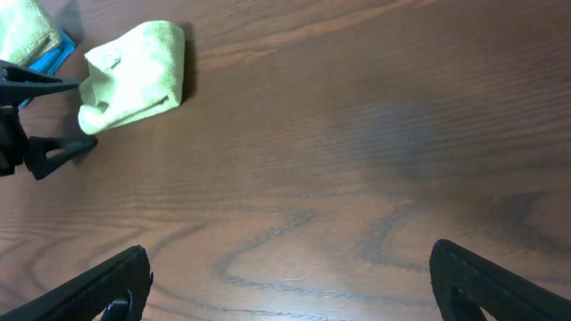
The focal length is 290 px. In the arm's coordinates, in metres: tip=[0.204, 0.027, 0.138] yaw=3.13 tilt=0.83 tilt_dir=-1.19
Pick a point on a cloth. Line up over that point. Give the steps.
Cloth: pixel (131, 87)
Spot straight below the gripper: (357, 260)
Offset right in the image ≈ -0.242 m
Offset up in the image ≈ 0.191 m
Image right, in the arm's axes = (cos(yaw), sin(yaw)) = (cos(3.13), sin(3.13)) = (-1.000, 0.012)
Image up, in the arm's axes = (-sin(yaw), cos(yaw)) = (-0.012, -1.000)
Move = offset right * image right + offset up * image up = -0.242 * (-1.000, 0.012) + 0.191 * (-0.012, -1.000) = (0.240, -0.194) m
Goal = tip + move = (0.204, 0.027) + (0.240, -0.194) = (0.444, -0.167) m
Distance to move = sqrt(0.240^2 + (-0.194)^2) = 0.309 m
Already lined up (within 0.02 m)? 0.309 >= 0.02, so no
